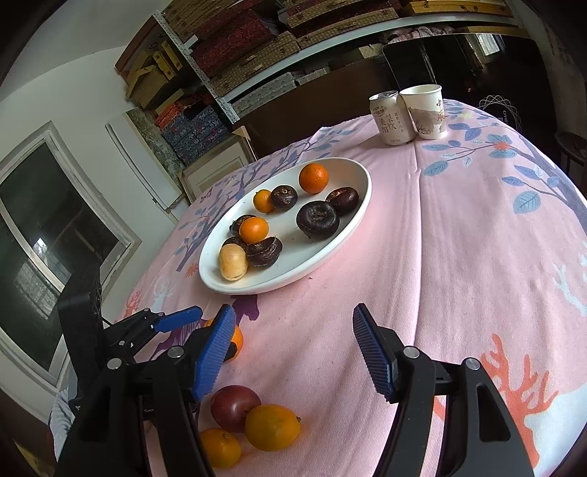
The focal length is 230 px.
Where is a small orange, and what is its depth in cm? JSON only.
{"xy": [312, 178], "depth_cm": 30.7}
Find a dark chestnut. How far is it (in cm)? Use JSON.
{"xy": [316, 219], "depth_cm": 23.7}
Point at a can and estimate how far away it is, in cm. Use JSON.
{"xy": [388, 108], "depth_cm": 28.6}
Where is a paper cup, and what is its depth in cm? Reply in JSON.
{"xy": [422, 100], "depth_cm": 23.9}
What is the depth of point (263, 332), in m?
0.208
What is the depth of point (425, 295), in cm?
14.8
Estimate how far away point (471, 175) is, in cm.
19.0
